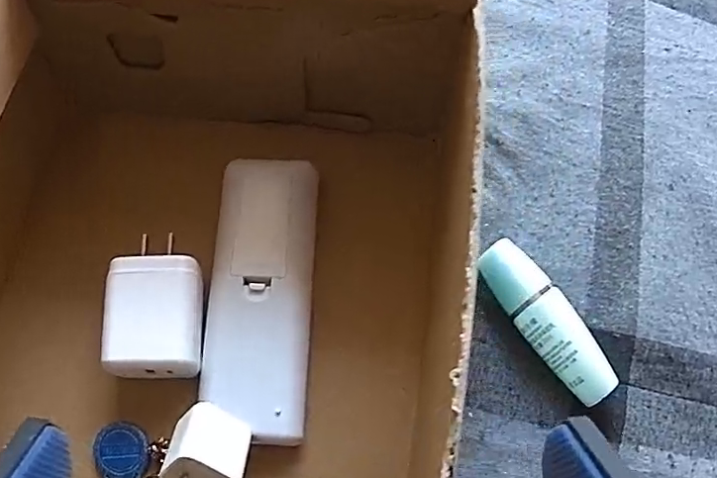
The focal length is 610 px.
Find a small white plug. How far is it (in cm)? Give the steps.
Location: (203, 465)
Opposite edges: (169, 444), (242, 475)
Span in pixels = √((242 - 169)² + (475 - 444)²) = 79 px
True span ≈ 3.0 cm
Depth = focal length × true span / span in pixels = 610 × 3.0 / 79 = 23.2 cm
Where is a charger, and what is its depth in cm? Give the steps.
Location: (153, 291)
Opposite edges: (150, 377), (154, 254)
Span in pixels = √((154 - 150)² + (377 - 254)²) = 123 px
True span ≈ 5.4 cm
Depth = focal length × true span / span in pixels = 610 × 5.4 / 123 = 26.8 cm
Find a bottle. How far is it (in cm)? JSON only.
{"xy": [517, 282], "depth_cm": 26.5}
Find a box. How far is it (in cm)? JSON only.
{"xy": [82, 117], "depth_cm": 32.8}
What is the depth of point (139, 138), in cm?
32.1
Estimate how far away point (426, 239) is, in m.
0.291
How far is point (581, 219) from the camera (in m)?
0.292
